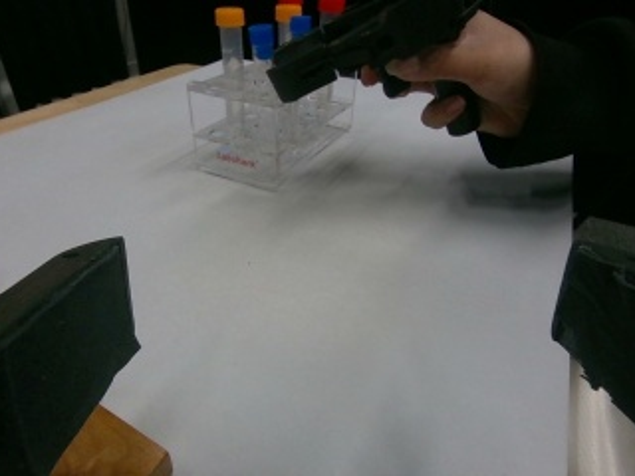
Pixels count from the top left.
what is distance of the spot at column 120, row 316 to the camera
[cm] 8.0 cm
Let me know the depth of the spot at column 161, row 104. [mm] 498 mm
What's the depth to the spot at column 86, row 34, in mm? 2222 mm
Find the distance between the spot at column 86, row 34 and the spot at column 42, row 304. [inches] 106.0 in
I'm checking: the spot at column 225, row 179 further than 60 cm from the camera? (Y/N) N
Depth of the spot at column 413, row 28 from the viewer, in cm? 25.0 cm
